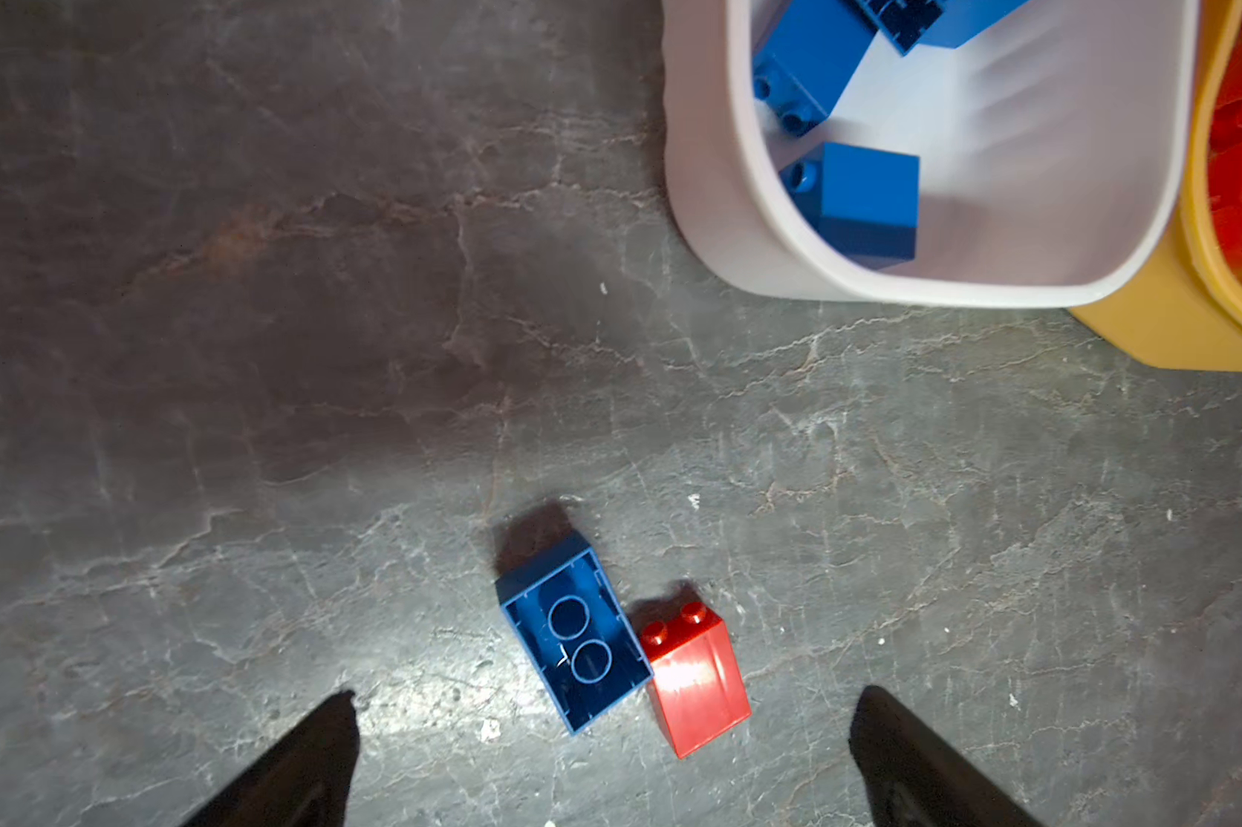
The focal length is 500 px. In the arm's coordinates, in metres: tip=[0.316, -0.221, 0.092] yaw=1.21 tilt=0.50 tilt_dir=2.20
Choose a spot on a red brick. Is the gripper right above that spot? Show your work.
Red brick: at (698, 688)
Going straight down, the gripper lands at: (539, 597)
Offset right in the picture: about 0.057 m
Offset up in the picture: about -0.038 m
Picture right, in the arm's axes = (cos(yaw), sin(yaw)) = (cos(1.21), sin(1.21)) = (0.353, 0.936)
Picture up, in the arm's axes = (-sin(yaw), cos(yaw)) = (-0.936, 0.353)
Move = offset right * picture right + offset up * picture up = 0.057 * (0.353, 0.936) + (-0.038) * (-0.936, 0.353) = (0.056, 0.040) m
Target = tip + move = (0.316, -0.221) + (0.056, 0.040) = (0.372, -0.181) m
Length of the move = sqrt(0.056^2 + 0.040^2) = 0.069 m
Lined up (within 0.02 m)? 0.069 >= 0.02, so no
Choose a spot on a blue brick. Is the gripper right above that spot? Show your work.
Blue brick: at (574, 647)
Going straight down, the gripper lands at: (539, 597)
Offset right in the picture: about 0.010 m
Offset up in the picture: about -0.015 m
Picture right, in the arm's axes = (cos(yaw), sin(yaw)) = (cos(1.21), sin(1.21)) = (0.353, 0.936)
Picture up, in the arm's axes = (-sin(yaw), cos(yaw)) = (-0.936, 0.353)
Move = offset right * picture right + offset up * picture up = 0.010 * (0.353, 0.936) + (-0.015) * (-0.936, 0.353) = (0.018, 0.004) m
Target = tip + move = (0.316, -0.221) + (0.018, 0.004) = (0.334, -0.217) m
Length of the move = sqrt(0.018^2 + 0.004^2) = 0.018 m
Lined up (within 0.02 m)? 0.018 < 0.02, so yes
